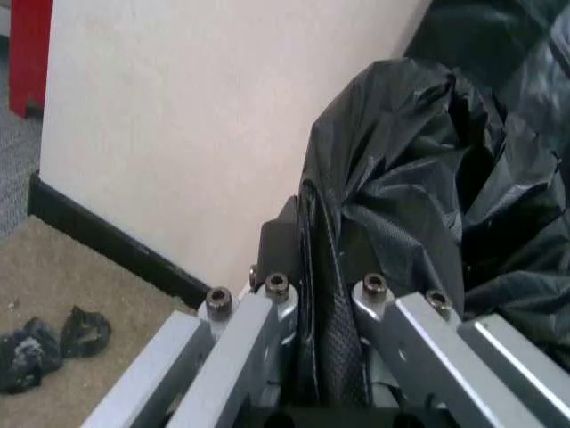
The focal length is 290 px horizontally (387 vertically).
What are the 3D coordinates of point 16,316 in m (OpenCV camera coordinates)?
(-0.362, 0.102, 0.385)

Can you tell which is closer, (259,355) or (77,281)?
(259,355)

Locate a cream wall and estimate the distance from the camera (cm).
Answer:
(178, 115), 40.6 cm

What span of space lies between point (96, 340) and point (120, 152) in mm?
212

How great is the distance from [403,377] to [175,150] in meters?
0.411

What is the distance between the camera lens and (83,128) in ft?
1.402

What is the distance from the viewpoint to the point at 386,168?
14.6 cm

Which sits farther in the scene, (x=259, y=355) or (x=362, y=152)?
(x=362, y=152)

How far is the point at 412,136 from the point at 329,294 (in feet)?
0.284

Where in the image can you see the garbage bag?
(427, 196)

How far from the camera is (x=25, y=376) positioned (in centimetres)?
35.0

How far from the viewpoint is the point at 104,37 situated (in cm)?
37.3

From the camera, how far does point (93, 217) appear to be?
0.482 meters

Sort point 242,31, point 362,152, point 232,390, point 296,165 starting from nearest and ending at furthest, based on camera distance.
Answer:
point 232,390 < point 362,152 < point 242,31 < point 296,165

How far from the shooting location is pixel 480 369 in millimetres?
64

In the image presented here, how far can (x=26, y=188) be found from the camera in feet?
1.695

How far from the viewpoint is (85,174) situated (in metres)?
0.457

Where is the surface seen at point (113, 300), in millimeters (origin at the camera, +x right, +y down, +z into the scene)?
(-277, 105, 466)

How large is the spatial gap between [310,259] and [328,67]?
29.8 cm
